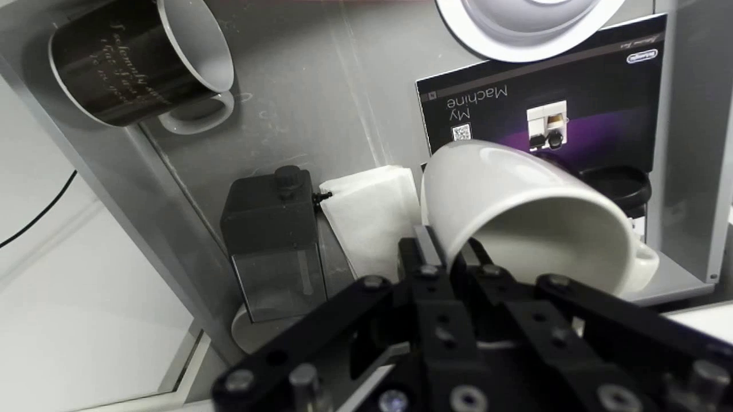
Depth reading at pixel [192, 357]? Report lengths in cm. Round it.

46 centimeters

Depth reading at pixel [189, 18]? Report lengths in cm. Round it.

32 centimeters

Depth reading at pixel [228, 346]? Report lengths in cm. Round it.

48 centimeters

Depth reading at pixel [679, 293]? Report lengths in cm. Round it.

40 centimeters

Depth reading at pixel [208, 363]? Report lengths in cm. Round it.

46 centimeters

